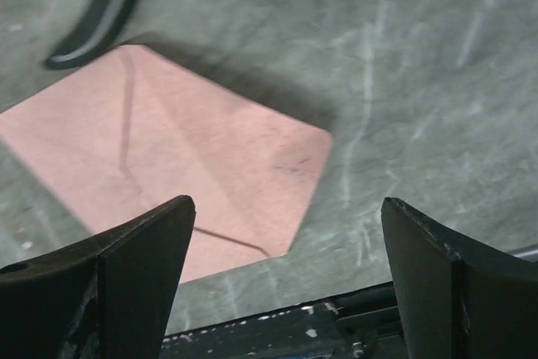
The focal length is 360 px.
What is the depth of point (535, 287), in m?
0.05
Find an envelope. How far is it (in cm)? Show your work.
Pixel: (167, 152)
Endpoints: (26, 99), (298, 227)
Apparent size = sqrt((298 - 26)^2 + (227 - 99)^2) = 301 px
Real size: about 17.7 cm
Depth = focal length * real size / apparent size = 360 * 17.7 / 301 = 21.2 cm
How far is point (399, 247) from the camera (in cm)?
12.1
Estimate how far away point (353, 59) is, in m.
0.18
